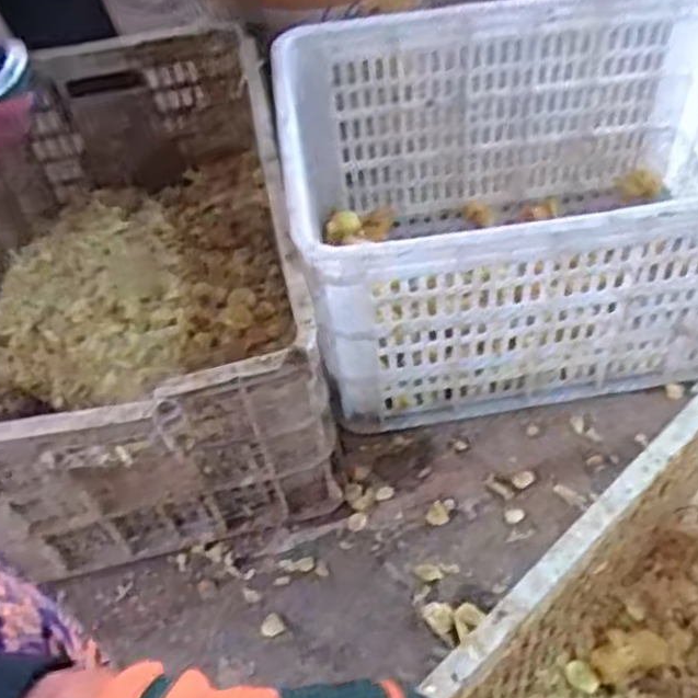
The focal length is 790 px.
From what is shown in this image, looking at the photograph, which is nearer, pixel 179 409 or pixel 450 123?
pixel 179 409

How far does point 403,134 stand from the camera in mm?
978

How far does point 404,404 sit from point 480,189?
0.360 m

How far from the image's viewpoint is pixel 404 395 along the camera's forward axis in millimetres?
826

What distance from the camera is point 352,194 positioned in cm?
104.2

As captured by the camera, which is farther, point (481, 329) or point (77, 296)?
point (77, 296)

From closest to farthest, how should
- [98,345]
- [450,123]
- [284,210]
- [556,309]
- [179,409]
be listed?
[179,409] < [284,210] < [556,309] < [98,345] < [450,123]

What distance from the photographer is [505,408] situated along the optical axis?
2.833ft

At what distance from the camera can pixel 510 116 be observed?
0.968m

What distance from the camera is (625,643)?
2.041 feet

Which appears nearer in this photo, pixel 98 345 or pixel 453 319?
pixel 453 319

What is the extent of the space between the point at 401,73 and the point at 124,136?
1.121 feet

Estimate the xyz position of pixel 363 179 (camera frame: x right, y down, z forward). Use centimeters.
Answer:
(2.0, -22.1, 102.4)

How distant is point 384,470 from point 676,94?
601mm

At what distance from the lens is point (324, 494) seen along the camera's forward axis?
792 mm

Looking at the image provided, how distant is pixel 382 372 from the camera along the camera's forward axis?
787 mm

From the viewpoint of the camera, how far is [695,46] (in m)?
0.917

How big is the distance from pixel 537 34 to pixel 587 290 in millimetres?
350

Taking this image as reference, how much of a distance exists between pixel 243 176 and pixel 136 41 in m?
0.195

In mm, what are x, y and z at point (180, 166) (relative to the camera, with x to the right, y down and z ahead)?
(-210, -231, 1011)

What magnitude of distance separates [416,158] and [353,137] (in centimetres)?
9.1

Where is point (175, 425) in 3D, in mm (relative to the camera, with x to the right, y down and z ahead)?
(-130, 58, 608)

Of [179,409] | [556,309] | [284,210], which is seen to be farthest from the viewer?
[556,309]
